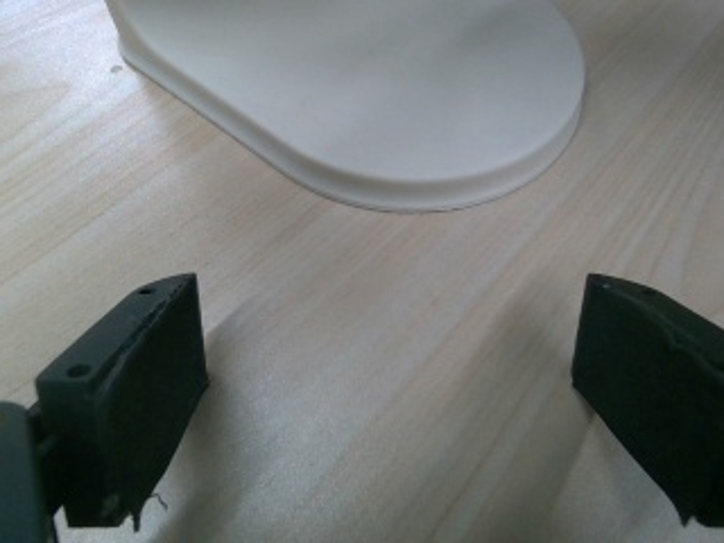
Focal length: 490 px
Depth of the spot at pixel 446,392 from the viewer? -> It's roughly 11.4 centimetres from the lens.
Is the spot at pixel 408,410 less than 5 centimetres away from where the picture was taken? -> nope
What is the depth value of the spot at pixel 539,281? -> The camera is 13.0 centimetres from the spot at pixel 539,281.
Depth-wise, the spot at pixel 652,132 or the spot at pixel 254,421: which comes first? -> I'd say the spot at pixel 254,421.
